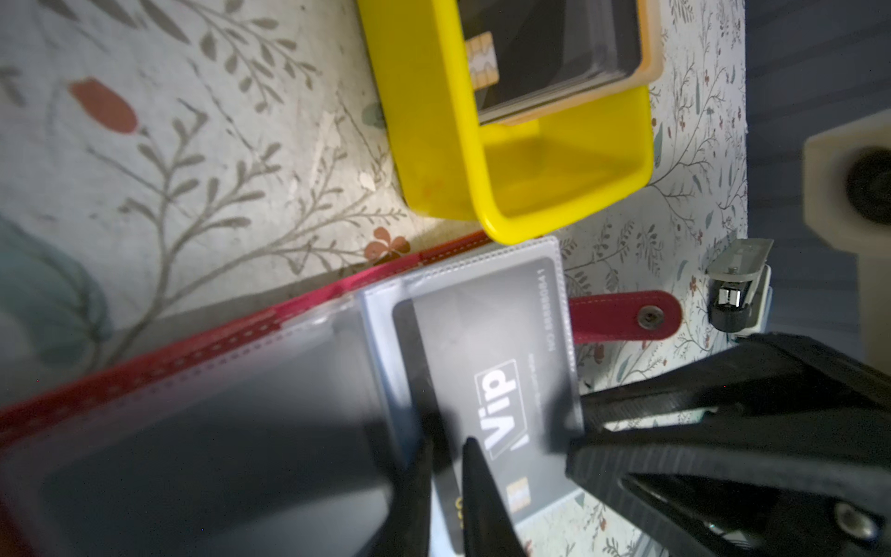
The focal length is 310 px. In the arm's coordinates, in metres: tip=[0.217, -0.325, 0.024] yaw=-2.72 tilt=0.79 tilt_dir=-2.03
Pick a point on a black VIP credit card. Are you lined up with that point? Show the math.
Black VIP credit card: pixel (481, 331)
Spot straight below the gripper: (442, 459)
Gap right in the image ≈ 0.011 m
Gap up in the image ≈ 0.036 m
Image right, in the arm's axes = (cos(yaw), sin(yaw)) = (cos(-2.72), sin(-2.72)) = (-0.912, -0.409)
Image up, in the arm's axes = (-sin(yaw), cos(yaw)) = (0.409, -0.912)
Move = gap right · image right + gap up · image up = 0.011 · (-0.912, -0.409) + 0.036 · (0.409, -0.912) = (0.005, -0.037) m
Target = tip + move = (0.217, -0.325) + (0.005, -0.037) = (0.222, -0.362) m
Length of the move = √(0.005² + (-0.037)²) = 0.037 m
Lined up (within 0.02 m)? 0.037 ≥ 0.02, so no
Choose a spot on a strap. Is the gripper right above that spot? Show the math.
Strap: pixel (635, 316)
Spot straight below the gripper: (442, 459)
Gap right in the image ≈ 0.092 m
Gap up in the image ≈ 0.036 m
Image right, in the arm's axes = (cos(yaw), sin(yaw)) = (cos(-2.72), sin(-2.72)) = (-0.912, -0.409)
Image up, in the arm's axes = (-sin(yaw), cos(yaw)) = (0.409, -0.912)
Move = gap right · image right + gap up · image up = 0.092 · (-0.912, -0.409) + 0.036 · (0.409, -0.912) = (-0.069, -0.070) m
Target = tip + move = (0.217, -0.325) + (-0.069, -0.070) = (0.148, -0.395) m
Length of the move = √((-0.069)² + (-0.070)²) = 0.098 m
Lined up (within 0.02 m)? 0.098 ≥ 0.02, so no
